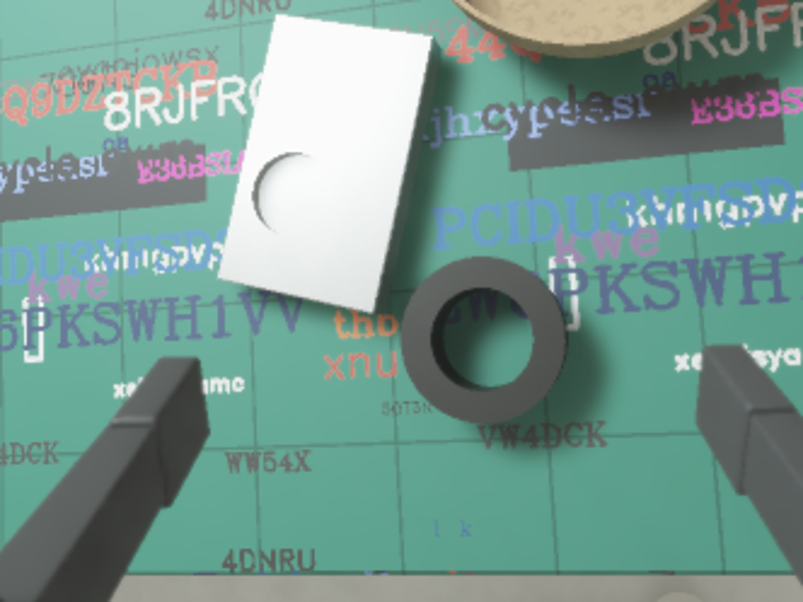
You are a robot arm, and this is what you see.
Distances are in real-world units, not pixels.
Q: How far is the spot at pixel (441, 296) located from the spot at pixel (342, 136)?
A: Roughly 2.5 inches
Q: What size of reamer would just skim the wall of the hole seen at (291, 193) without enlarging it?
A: Roughly 1.1 inches
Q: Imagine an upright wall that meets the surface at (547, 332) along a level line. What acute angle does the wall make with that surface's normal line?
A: Roughly 0°
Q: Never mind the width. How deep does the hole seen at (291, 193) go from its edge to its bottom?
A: Roughly 0.2 inches
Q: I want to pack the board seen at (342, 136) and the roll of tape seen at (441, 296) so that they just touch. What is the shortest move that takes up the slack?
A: Roughly 0.4 inches
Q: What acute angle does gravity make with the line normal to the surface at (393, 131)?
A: Roughly 0°
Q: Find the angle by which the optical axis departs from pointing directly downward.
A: Roughly 15°
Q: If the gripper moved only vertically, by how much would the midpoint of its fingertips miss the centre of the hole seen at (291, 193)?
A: Roughly 3.7 inches
